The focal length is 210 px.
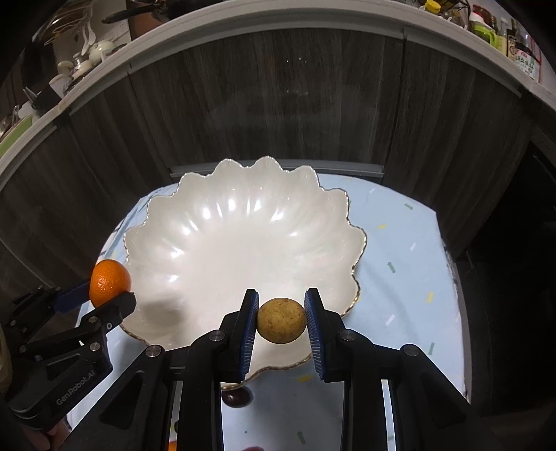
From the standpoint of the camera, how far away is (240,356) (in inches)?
2.61

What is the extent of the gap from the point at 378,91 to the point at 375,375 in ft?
1.463

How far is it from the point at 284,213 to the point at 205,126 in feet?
1.048

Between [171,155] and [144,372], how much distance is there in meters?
0.582

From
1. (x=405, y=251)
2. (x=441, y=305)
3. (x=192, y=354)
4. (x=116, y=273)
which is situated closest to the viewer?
(x=192, y=354)

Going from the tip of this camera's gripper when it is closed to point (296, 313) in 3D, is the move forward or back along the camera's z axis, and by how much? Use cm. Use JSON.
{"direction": "back", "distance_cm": 2.5}

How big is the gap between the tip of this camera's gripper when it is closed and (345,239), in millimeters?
115

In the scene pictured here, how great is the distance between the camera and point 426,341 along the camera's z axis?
0.580ft

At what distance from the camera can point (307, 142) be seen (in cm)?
43.8

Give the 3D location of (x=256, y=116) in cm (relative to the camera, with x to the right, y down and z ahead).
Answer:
(-5.2, -26.1, 39.9)

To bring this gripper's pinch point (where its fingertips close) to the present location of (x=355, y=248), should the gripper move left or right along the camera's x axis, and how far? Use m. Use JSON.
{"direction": "right", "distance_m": 0.071}

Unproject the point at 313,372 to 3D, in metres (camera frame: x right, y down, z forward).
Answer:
(0.032, 0.133, 0.183)

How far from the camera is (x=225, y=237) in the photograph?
0.959 ft

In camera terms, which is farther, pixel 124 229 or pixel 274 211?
pixel 124 229

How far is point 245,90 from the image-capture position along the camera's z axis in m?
0.350

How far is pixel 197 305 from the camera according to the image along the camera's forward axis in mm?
233

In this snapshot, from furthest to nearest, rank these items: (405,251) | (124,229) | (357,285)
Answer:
(124,229) → (405,251) → (357,285)

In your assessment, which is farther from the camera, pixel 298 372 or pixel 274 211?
pixel 274 211

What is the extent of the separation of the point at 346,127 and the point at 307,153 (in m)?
0.112

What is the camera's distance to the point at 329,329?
0.080 m

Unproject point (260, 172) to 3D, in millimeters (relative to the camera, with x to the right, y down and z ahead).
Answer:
(-29, -93, 291)

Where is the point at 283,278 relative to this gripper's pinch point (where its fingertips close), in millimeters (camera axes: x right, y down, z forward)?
(1, 9, 119)

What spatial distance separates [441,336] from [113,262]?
1.093ft

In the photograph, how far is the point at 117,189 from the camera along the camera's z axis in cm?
62.3

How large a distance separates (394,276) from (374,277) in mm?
28

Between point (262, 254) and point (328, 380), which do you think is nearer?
point (328, 380)

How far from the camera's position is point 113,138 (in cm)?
44.1
